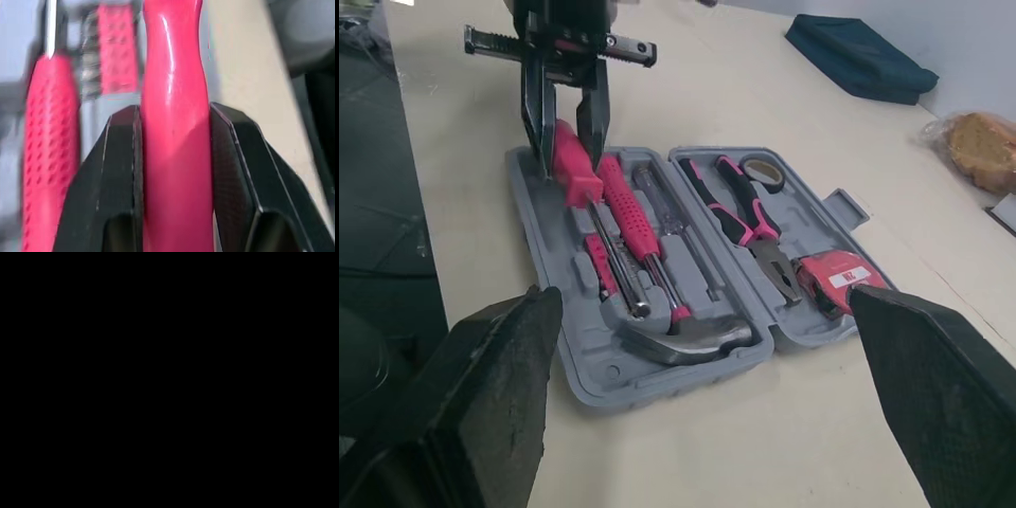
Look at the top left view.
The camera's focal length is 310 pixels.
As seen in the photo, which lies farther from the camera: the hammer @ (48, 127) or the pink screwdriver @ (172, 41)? the hammer
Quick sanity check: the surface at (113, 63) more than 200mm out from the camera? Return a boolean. false
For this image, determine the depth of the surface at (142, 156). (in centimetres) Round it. ~8cm
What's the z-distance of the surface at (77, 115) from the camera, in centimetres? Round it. ~12cm
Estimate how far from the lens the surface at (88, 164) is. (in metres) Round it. ~0.07m
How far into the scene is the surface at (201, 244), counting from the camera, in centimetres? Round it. ~8cm
